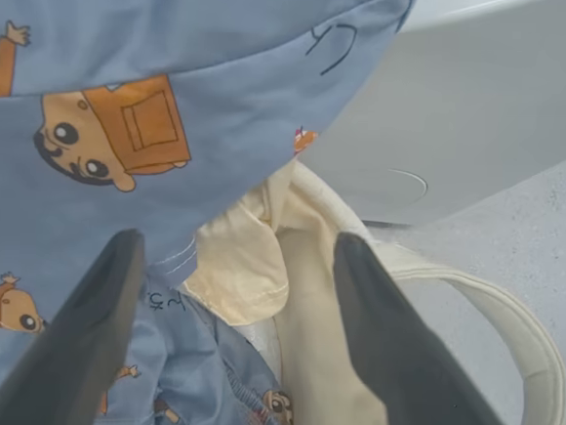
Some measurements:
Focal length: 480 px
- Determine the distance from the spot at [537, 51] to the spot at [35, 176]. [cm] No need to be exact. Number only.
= 22
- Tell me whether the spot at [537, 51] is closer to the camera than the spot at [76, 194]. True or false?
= False.
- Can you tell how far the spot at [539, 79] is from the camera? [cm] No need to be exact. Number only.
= 24
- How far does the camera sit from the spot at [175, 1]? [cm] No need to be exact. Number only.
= 13
